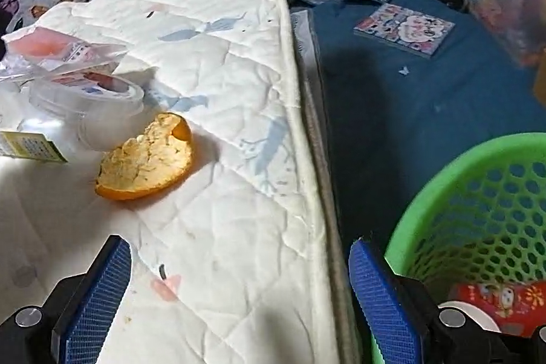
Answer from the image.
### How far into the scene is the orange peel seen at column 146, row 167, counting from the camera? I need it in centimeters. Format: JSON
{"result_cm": 23.7}

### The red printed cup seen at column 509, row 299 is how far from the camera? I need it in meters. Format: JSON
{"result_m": 0.248}

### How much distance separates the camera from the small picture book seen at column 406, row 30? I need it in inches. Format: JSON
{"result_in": 31.3}

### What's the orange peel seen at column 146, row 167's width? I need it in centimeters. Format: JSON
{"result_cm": 6.7}

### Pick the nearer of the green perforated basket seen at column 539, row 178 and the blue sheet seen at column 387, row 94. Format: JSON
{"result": "green perforated basket"}

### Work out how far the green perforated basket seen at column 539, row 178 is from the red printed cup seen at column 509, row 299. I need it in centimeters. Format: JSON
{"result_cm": 11.1}

